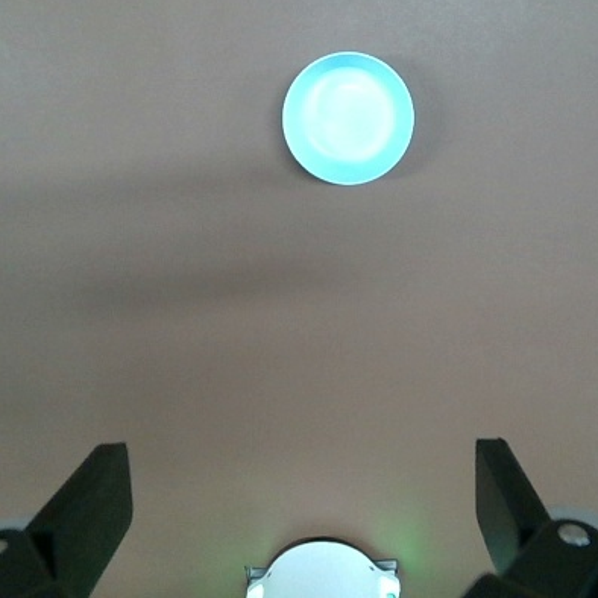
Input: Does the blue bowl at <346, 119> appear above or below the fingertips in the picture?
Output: above
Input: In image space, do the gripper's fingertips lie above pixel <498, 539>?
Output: yes
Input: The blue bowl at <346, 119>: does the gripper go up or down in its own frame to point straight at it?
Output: up
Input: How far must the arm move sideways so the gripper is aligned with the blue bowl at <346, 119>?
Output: 1.9 centimeters right
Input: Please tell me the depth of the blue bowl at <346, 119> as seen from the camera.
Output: around 57.8 centimeters
